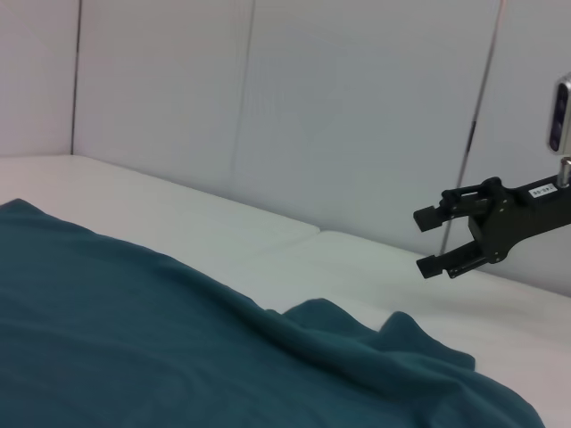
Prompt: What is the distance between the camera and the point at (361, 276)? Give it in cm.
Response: approximately 68.0 cm

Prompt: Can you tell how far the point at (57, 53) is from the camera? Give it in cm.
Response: approximately 105.8 cm

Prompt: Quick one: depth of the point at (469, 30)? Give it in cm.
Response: approximately 75.3 cm

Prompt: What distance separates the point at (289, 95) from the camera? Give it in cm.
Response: approximately 89.9 cm

